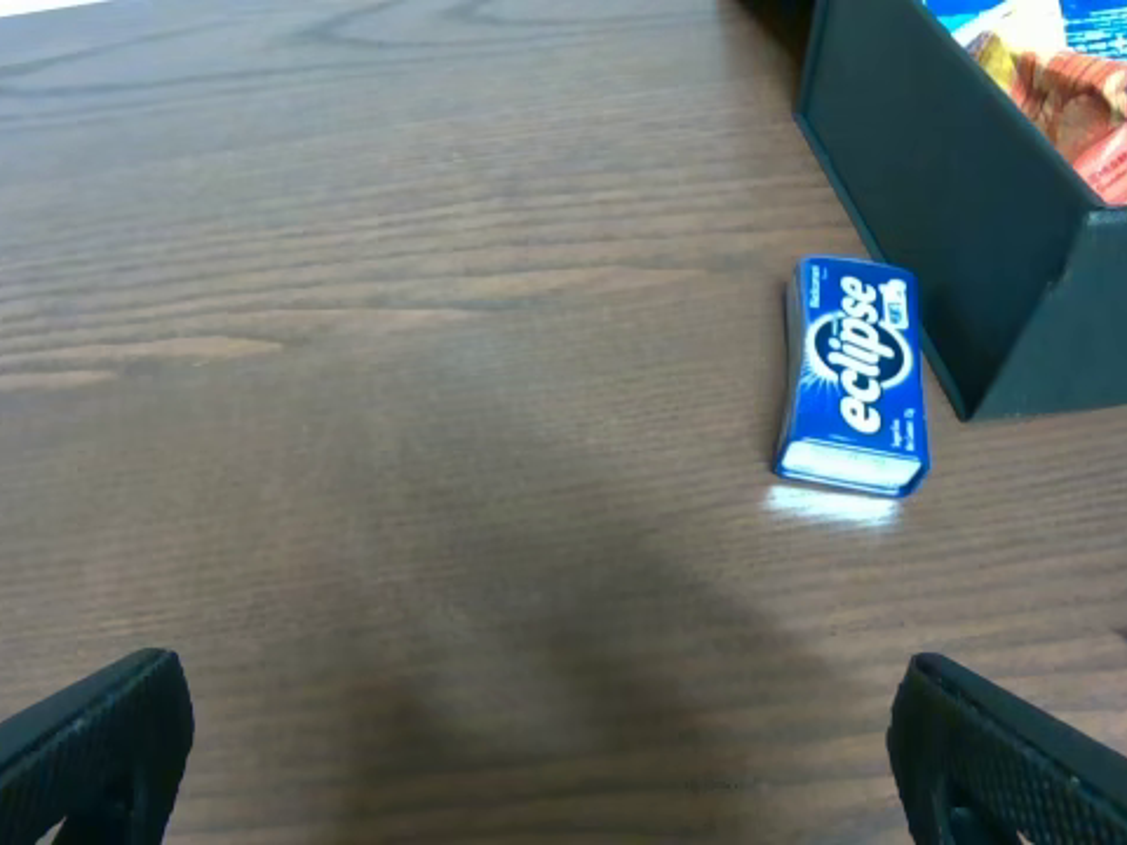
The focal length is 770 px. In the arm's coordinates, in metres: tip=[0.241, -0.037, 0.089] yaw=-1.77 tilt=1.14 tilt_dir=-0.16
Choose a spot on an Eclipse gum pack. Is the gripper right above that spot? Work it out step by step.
Eclipse gum pack: at (855, 374)
Going straight down, the gripper lands: below the image
Error right in the image ≈ 0.087 m
Error up in the image ≈ 0.118 m
Image right, in the arm's axes = (cos(yaw), sin(yaw)) = (cos(-1.77), sin(-1.77)) = (-0.198, -0.980)
Image up, in the arm's axes = (-sin(yaw), cos(yaw)) = (0.980, -0.198)
Move = error right × image right + error up × image up = 0.087 × (-0.198, -0.980) + 0.118 × (0.980, -0.198) = (0.098, -0.109) m
Goal = tip + move = (0.241, -0.037) + (0.098, -0.109) = (0.339, -0.146) m
Distance to move = √(0.098² + (-0.109)²) = 0.147 m
Lined up (within 0.02 m)? 0.147 ≥ 0.02, so no
